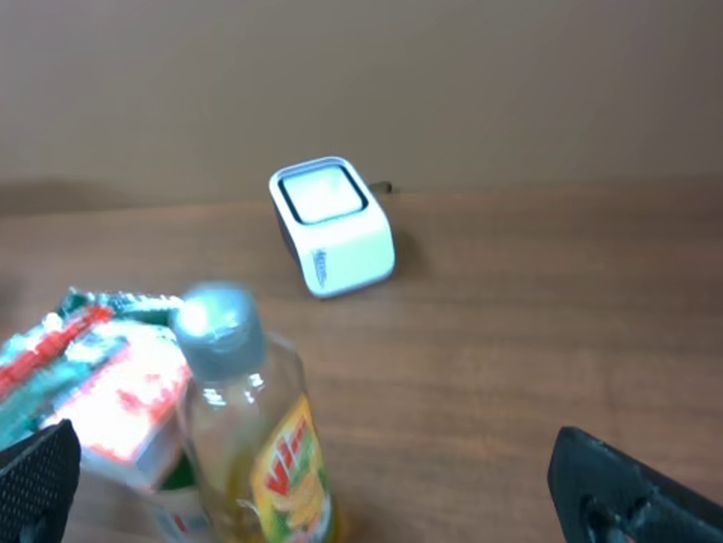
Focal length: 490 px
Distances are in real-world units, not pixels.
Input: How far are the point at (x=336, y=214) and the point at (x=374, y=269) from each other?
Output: Approximately 61 mm
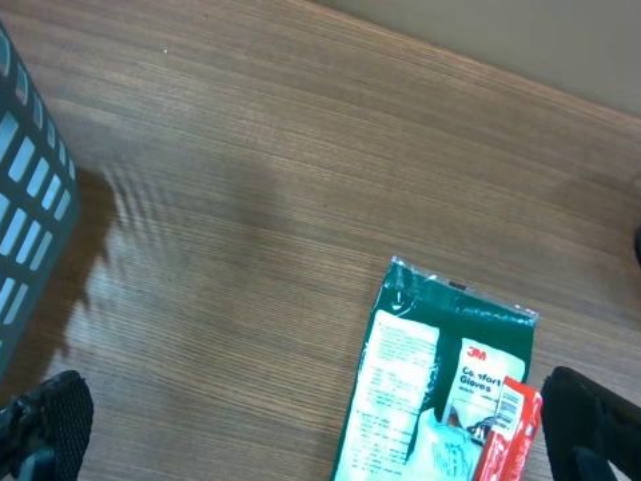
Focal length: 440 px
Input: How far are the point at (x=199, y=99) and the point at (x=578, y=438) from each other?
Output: Approximately 383 mm
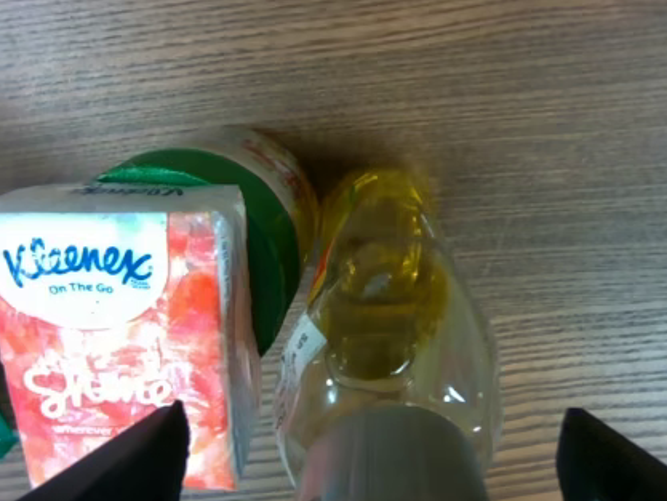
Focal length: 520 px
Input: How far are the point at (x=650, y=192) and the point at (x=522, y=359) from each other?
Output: Approximately 91 mm
